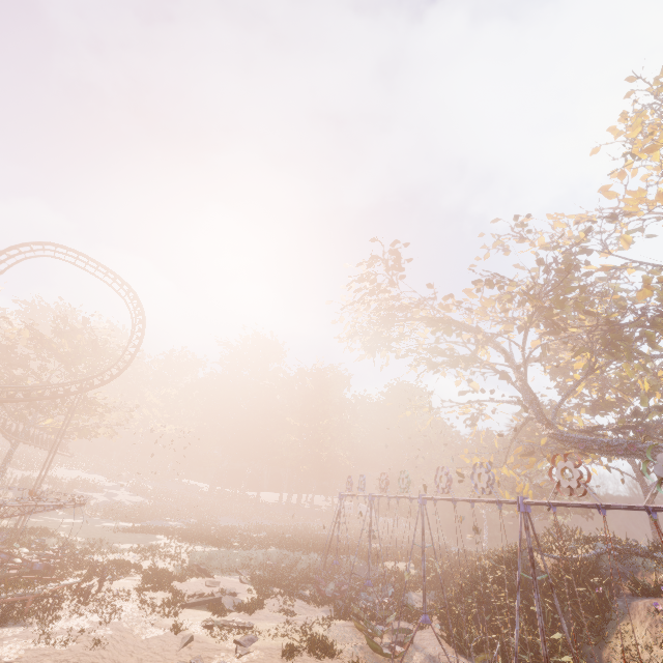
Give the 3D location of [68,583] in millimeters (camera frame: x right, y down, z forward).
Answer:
(-12000, 11527, 15148)

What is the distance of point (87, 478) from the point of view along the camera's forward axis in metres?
51.5

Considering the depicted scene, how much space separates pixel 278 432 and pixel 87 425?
39998 mm

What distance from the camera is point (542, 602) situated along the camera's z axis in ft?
50.2

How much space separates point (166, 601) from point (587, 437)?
994 inches

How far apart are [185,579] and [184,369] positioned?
188 feet

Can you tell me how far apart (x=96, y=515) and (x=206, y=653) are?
3725 cm

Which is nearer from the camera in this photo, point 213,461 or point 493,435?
point 493,435

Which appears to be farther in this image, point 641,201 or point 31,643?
point 641,201

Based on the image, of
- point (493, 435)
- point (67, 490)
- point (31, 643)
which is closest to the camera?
point (31, 643)

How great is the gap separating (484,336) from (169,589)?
27.4 metres

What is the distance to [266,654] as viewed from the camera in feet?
42.3

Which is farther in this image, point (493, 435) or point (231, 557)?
point (493, 435)

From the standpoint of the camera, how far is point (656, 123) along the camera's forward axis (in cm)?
2552

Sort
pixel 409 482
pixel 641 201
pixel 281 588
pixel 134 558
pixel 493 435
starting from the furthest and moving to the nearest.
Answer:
1. pixel 493 435
2. pixel 134 558
3. pixel 641 201
4. pixel 281 588
5. pixel 409 482

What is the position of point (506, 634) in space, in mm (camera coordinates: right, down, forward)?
(7841, 13611, 14891)

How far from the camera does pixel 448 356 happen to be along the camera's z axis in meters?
23.3

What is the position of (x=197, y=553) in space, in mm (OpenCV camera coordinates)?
(-10389, 17208, 25672)

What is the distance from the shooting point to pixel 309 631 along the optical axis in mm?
15586

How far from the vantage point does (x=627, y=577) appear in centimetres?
1488

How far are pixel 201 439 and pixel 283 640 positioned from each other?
68.4 metres

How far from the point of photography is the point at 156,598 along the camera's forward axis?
16906mm

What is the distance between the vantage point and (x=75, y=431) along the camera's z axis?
3656 centimetres
